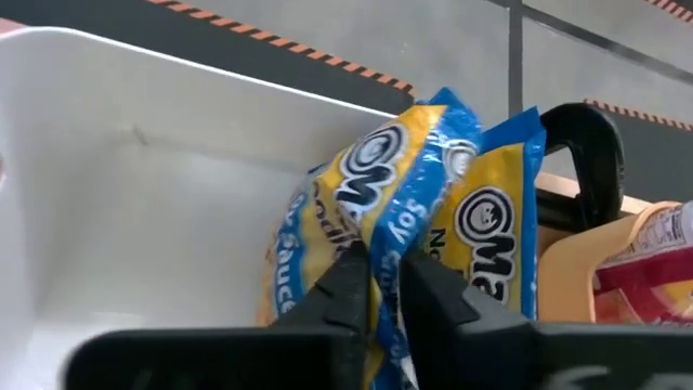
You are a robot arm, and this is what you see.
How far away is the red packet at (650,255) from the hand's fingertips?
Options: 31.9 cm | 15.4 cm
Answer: 15.4 cm
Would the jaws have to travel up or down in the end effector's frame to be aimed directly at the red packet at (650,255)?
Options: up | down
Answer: down
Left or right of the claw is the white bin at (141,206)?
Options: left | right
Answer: left
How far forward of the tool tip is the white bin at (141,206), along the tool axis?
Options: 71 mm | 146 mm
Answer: 71 mm
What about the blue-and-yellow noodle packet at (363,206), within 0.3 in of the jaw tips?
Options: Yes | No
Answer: No
